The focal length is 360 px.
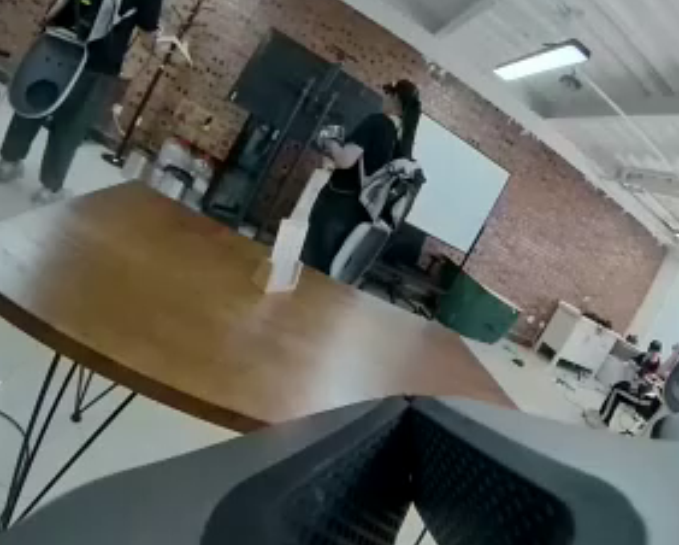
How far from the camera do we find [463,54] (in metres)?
3.423

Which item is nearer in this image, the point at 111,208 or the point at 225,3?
the point at 111,208

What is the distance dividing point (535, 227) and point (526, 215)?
243 millimetres

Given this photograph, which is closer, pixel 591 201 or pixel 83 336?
pixel 83 336

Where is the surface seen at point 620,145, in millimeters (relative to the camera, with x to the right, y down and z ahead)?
(3627, -1567, 3647)

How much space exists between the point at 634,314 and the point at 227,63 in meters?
6.954

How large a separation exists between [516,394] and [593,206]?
3.182 meters

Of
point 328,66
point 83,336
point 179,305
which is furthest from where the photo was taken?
point 328,66

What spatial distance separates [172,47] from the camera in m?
2.909

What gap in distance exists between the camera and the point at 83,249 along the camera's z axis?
514mm

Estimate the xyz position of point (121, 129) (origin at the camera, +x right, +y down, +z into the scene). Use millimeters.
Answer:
(-2190, -1311, 3245)

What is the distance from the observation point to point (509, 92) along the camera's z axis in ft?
11.936

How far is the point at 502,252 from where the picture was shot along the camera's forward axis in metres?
4.274

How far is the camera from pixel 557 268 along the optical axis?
4.521m

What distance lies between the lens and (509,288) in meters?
4.483

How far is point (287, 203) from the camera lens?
359.4cm

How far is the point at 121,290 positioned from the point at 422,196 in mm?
2782

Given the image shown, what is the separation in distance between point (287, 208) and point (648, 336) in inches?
230.32

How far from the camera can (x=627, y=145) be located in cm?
353.8

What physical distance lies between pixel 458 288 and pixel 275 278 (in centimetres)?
329.8

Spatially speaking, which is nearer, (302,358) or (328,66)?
(302,358)

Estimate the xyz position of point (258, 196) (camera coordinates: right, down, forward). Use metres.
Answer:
(-0.786, -0.711, 3.470)

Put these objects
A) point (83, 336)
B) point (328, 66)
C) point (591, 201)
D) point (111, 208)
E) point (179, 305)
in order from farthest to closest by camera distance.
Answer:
point (591, 201) → point (328, 66) → point (111, 208) → point (179, 305) → point (83, 336)
